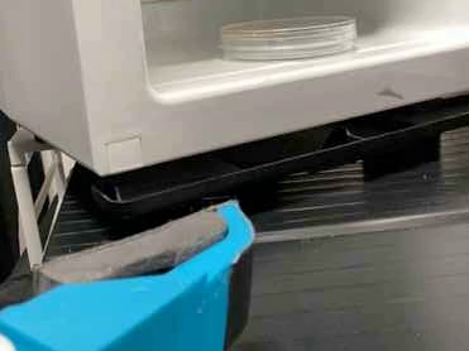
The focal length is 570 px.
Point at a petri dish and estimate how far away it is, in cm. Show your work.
Location: (288, 37)
Edges: (220, 45), (356, 34)
Span in the image = sqrt((356 - 220)^2 + (45 - 34)^2) = 136 px
True span: about 9.4 cm
Depth = focal length * true span / span in the image = 570 * 9.4 / 136 = 39.4 cm
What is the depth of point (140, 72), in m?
0.30
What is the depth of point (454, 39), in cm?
40.1
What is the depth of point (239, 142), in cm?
33.5
